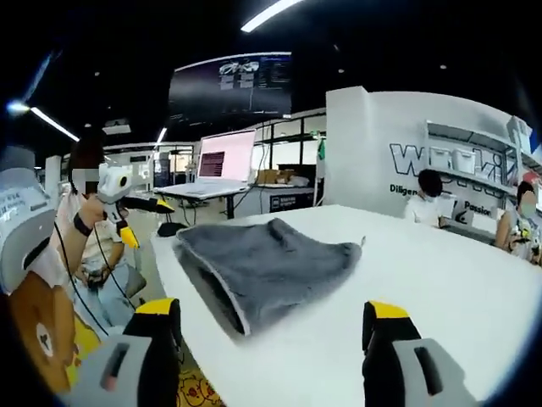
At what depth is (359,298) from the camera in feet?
0.871

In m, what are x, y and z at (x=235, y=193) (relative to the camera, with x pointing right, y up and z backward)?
(-0.145, 0.093, -0.671)

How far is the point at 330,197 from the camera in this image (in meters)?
3.019

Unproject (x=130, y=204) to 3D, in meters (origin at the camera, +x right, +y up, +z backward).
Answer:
(-0.341, 0.032, -0.327)

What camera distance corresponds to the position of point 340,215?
0.926 metres

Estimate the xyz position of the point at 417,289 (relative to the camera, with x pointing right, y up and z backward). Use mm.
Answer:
(307, -151, -261)

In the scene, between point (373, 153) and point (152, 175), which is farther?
point (152, 175)

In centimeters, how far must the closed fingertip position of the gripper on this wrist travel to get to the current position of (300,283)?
15.2

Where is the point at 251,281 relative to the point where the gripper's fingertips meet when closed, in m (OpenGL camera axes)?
(-0.042, -0.034, -0.110)

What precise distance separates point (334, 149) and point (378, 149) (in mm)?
789

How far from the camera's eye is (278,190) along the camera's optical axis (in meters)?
2.504

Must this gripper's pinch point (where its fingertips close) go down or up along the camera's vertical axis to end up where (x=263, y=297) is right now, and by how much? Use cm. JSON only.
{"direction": "down", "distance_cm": 4.5}

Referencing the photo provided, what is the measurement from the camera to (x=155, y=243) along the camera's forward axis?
436mm

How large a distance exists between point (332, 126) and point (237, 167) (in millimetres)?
2760

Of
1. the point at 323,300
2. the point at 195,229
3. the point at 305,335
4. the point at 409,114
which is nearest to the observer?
the point at 305,335

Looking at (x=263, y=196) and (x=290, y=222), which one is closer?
(x=290, y=222)

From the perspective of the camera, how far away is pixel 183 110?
0.656 m

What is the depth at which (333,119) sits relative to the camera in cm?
272.5

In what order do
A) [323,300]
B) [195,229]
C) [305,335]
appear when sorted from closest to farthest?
[305,335] → [323,300] → [195,229]

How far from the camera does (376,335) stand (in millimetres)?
62

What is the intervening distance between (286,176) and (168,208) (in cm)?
300.2

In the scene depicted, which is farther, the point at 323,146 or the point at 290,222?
the point at 323,146

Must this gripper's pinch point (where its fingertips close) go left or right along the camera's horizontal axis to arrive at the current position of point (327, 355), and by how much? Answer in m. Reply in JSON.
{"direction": "right", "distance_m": 0.054}

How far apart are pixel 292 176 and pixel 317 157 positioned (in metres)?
0.639

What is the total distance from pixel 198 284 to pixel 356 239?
50.5 cm

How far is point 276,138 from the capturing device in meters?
4.680

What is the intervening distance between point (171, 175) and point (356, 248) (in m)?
6.358
